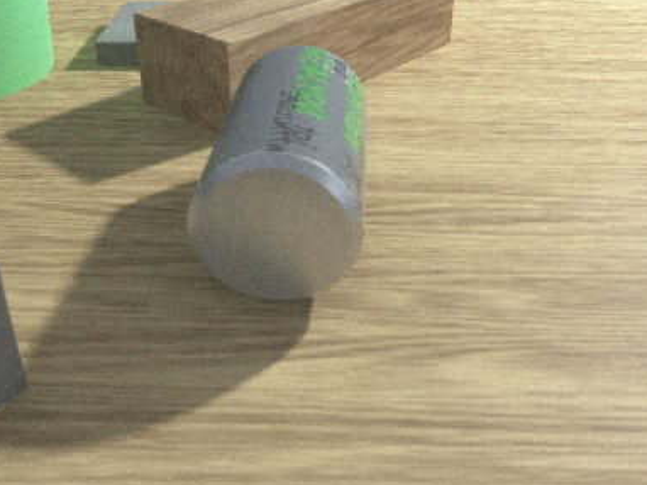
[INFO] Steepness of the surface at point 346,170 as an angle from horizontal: 52°
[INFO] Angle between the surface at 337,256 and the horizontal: 89°
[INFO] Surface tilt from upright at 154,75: 0°
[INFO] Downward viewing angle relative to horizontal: 34°
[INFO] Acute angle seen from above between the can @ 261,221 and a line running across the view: 87°
